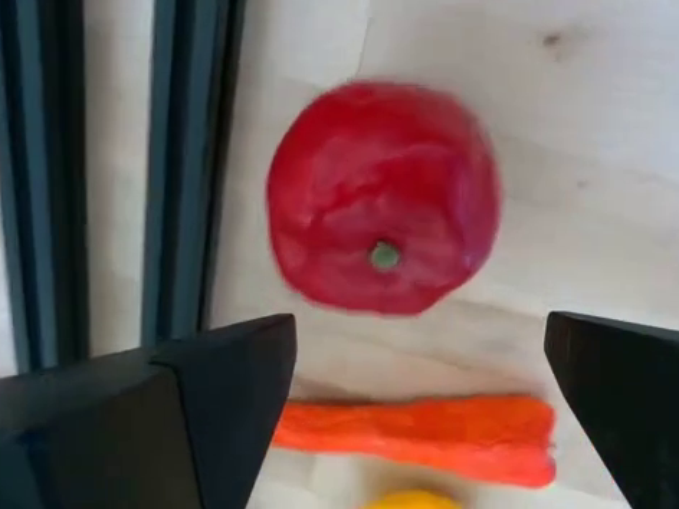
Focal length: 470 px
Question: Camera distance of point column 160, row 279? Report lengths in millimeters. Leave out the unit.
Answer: 183

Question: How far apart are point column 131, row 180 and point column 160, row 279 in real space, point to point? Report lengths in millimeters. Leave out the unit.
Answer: 39

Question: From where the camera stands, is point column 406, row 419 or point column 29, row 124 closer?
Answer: point column 29, row 124

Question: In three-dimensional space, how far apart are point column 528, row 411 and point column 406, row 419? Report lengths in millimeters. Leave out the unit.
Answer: 49

